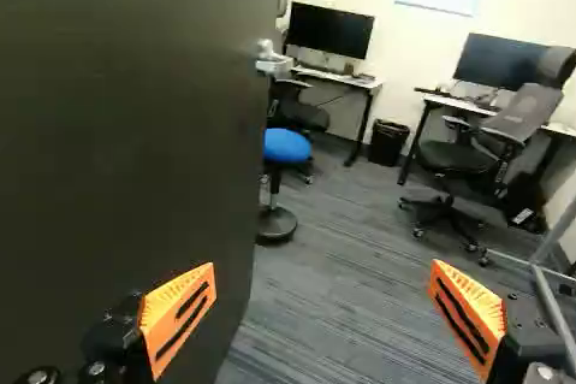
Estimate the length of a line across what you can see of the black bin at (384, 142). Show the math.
Real span ≈ 31.7 cm
Edge pixels: (372, 139), (402, 148)
Apparent span = √((402 − 372)² + (148 − 139)²) = 31 px
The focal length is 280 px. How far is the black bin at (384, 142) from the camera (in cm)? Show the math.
Depth = focal length × real span ÷ apparent span = 280 × 31.7 ÷ 31 = 286.3 cm
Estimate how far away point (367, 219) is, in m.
2.02
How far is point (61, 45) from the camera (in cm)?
24.1
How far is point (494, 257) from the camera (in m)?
1.87
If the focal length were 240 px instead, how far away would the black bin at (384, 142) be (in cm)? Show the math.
Depth = focal length × real span ÷ apparent span = 240 × 31.7 ÷ 31 = 245.4 cm
